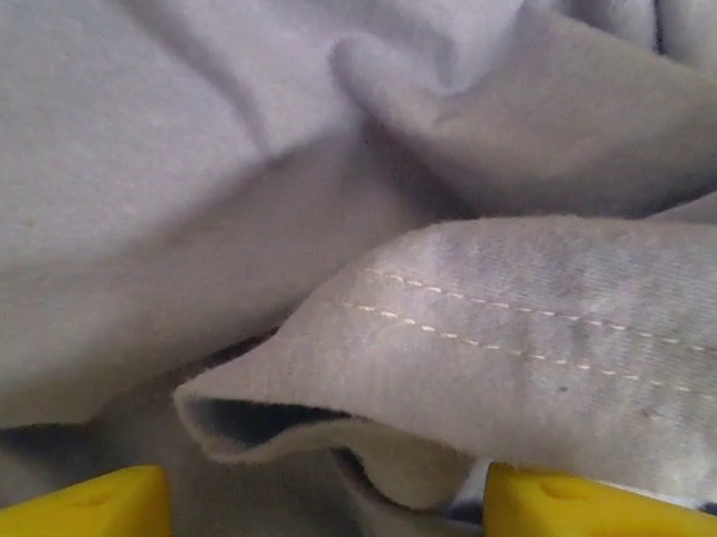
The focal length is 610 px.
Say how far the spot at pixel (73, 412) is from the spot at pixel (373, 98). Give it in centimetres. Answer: 9.0 cm
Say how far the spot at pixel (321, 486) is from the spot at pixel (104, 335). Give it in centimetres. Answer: 6.0 cm
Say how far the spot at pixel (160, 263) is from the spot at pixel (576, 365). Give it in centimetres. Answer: 7.8 cm
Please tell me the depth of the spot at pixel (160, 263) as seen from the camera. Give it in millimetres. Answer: 116 mm
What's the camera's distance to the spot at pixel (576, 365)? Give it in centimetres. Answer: 8.0 cm
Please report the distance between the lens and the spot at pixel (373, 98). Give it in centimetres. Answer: 13.7 cm
